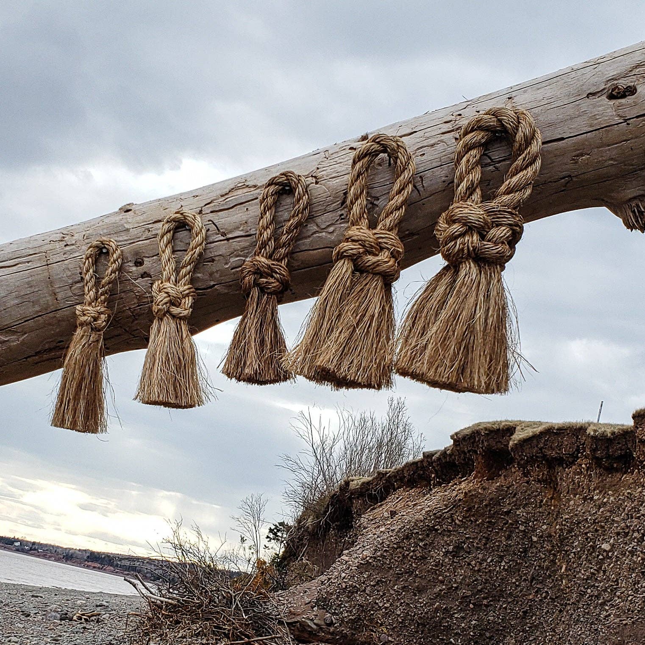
- How far is the point at (37,265) beyond the point at (526,172) as seen from the camera (centimetres)?
- 14.4 cm
- From the camera, how far is the small rope tassel at (473,268) (centimetres)?
- 69.2 cm
- Give me the depth of the braided rope loop at (495,213). Use centimetres.
- 69.7 cm
- What's the distance to the point at (427,200) from the camera position (centimetres)?
- 75.6 cm
- From this vantage point, how far off is the point at (183,216) (centimetres)?
- 80.8 cm
